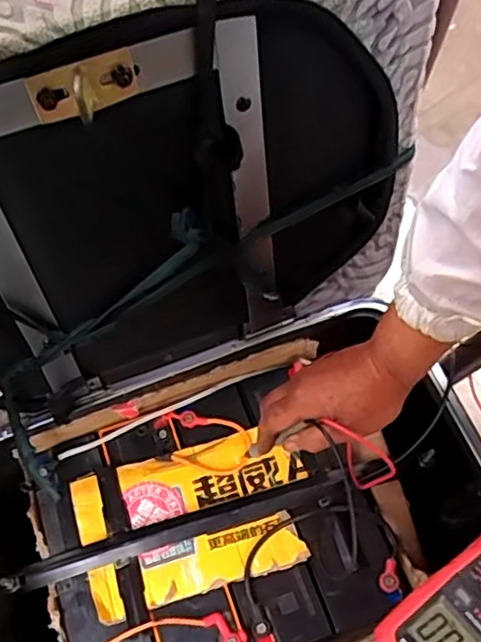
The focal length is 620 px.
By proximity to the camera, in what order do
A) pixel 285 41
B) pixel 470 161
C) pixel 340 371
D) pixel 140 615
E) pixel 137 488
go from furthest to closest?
1. pixel 137 488
2. pixel 140 615
3. pixel 340 371
4. pixel 285 41
5. pixel 470 161

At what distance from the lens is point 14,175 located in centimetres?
41.4

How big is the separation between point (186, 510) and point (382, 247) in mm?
315

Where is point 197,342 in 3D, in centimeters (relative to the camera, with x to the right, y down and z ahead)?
(-4.2, 2.4, 59.7)

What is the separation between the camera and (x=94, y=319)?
52.1 cm

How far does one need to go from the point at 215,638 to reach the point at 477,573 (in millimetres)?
236

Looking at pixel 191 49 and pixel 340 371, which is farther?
pixel 340 371

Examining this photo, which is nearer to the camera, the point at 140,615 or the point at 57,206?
the point at 57,206

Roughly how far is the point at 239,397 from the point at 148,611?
0.763ft

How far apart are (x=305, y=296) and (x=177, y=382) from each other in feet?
0.508

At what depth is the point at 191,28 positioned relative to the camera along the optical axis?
392 mm

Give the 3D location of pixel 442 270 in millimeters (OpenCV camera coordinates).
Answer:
(132, -30, 417)

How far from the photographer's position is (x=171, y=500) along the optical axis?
600 mm

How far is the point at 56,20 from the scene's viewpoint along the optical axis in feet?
1.190

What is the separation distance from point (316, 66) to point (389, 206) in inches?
6.40

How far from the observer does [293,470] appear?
0.609 metres

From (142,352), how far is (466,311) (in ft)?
0.955

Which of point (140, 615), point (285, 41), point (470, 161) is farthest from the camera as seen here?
point (140, 615)

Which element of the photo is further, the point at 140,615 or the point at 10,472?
the point at 10,472

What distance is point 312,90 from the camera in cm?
45.5

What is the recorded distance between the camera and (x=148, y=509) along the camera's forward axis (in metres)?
0.597

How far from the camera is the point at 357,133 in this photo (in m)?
0.491

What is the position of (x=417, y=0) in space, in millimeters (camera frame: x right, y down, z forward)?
(116, -208, 433)
